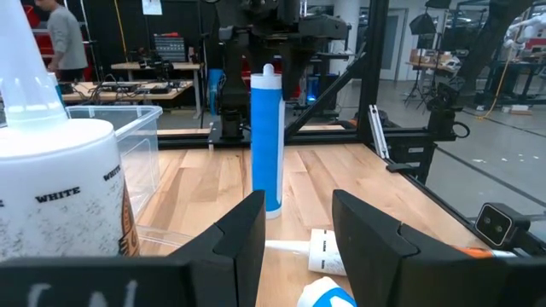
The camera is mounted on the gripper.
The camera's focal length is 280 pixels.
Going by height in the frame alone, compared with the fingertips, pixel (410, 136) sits higher.
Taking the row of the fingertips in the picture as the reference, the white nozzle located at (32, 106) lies above it.
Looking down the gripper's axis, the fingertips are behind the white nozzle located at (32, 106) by 0.7 centimeters.
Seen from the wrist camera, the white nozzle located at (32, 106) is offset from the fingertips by 10.2 centimeters to the left.
